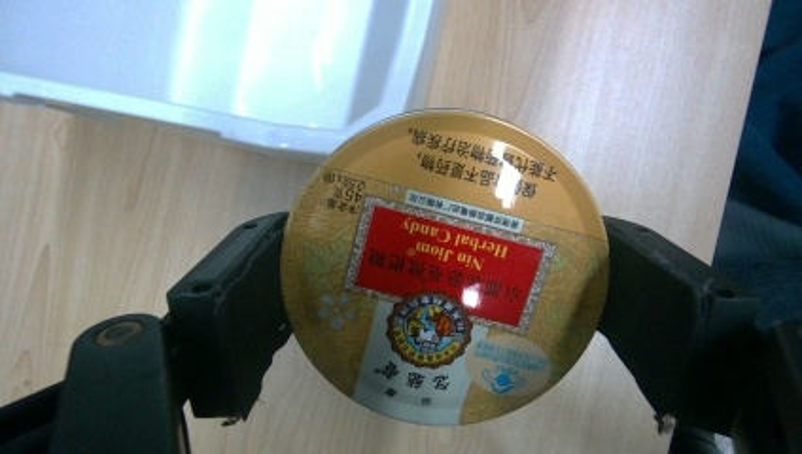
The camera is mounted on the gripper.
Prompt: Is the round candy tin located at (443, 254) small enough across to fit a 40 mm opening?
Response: No

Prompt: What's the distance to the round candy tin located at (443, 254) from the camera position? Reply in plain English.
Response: Its depth is about 79 mm.

